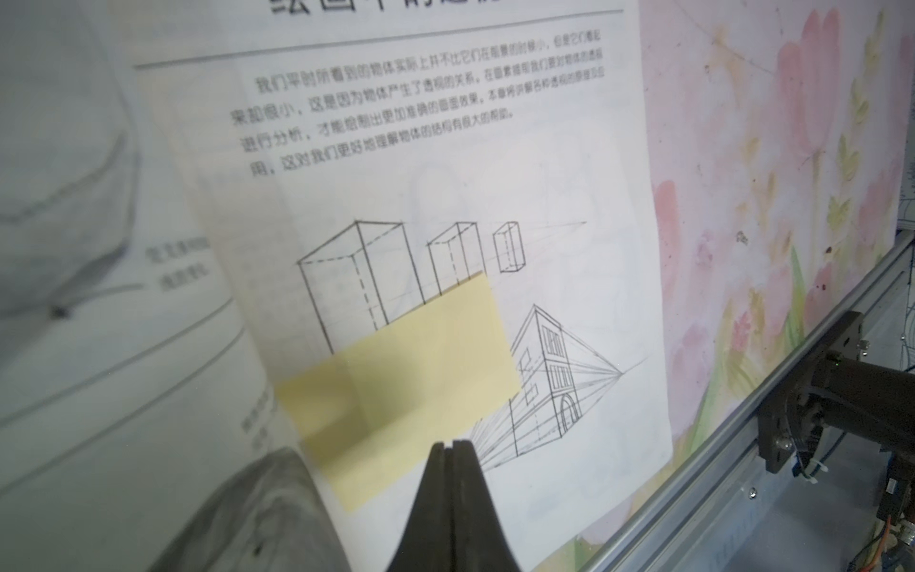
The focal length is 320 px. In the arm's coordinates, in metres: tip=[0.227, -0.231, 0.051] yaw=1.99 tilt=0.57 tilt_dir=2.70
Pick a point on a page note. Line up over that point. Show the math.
Page note: at (421, 371)
Spot straight below the gripper: (417, 411)
Offset right in the image ~ 0.001 m
Offset up in the image ~ 0.015 m
Image right, in the arm's axes = (cos(yaw), sin(yaw)) = (cos(1.99), sin(1.99)) = (-0.407, 0.913)
Image up, in the arm's axes = (-sin(yaw), cos(yaw)) = (-0.913, -0.407)
Move = offset right * image right + offset up * image up = 0.001 * (-0.407, 0.913) + 0.015 * (-0.913, -0.407) = (-0.014, -0.005) m
Target = tip + move = (0.227, -0.231) + (-0.014, -0.005) = (0.213, -0.236) m
Distance to move = sqrt((-0.014)**2 + (-0.005)**2) = 0.015 m
Lined up before the move (within 0.02 m)? 0.015 < 0.02, so yes
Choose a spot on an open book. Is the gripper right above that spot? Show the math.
Open book: at (569, 174)
Spot straight below the gripper: (417, 411)
Offset right in the image ~ 0.067 m
Offset up in the image ~ 0.087 m
Image right, in the arm's axes = (cos(yaw), sin(yaw)) = (cos(1.99), sin(1.99)) = (-0.407, 0.913)
Image up, in the arm's axes = (-sin(yaw), cos(yaw)) = (-0.913, -0.407)
Move = offset right * image right + offset up * image up = 0.067 * (-0.407, 0.913) + 0.087 * (-0.913, -0.407) = (-0.107, 0.026) m
Target = tip + move = (0.227, -0.231) + (-0.107, 0.026) = (0.120, -0.205) m
Distance to move = sqrt((-0.107)**2 + 0.026**2) = 0.110 m
Lined up (within 0.02 m)? 0.110 >= 0.02, so no
